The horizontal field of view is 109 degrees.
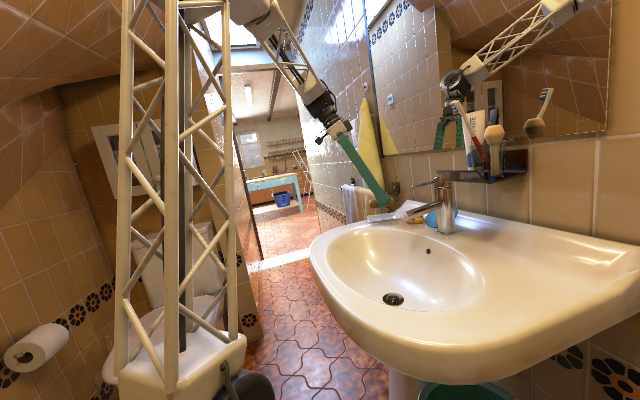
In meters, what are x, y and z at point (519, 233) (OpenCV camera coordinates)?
(0.443, 0.074, 0.506)

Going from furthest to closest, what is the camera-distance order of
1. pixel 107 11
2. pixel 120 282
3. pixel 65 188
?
pixel 65 188, pixel 107 11, pixel 120 282

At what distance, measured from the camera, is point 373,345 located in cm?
35.0

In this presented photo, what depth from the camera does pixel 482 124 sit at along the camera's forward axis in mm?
533

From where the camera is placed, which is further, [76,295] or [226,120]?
[76,295]

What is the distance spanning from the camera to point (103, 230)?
1257mm

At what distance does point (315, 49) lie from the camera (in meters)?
1.603

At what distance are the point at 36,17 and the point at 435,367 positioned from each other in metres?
1.113

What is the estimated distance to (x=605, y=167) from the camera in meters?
0.382

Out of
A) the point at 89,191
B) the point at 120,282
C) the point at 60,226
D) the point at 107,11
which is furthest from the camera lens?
the point at 89,191

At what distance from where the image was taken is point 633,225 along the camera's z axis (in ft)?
1.199

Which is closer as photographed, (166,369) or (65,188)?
(166,369)

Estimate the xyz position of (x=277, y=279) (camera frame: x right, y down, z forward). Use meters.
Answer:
(-0.405, 0.757, 2.172)

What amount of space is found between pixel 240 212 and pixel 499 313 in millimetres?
1560

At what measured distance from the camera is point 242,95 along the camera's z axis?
444.7cm

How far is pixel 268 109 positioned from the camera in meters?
5.729

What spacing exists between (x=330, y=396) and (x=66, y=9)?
5.361 ft

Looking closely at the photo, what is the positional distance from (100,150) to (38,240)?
44.8cm

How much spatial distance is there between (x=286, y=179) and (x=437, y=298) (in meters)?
4.255

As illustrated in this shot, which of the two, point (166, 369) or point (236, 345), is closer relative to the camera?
point (166, 369)

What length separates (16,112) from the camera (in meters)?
0.845

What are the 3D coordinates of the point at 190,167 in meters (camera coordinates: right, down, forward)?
(-0.148, -0.037, 0.261)

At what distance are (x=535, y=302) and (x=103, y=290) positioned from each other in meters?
1.726
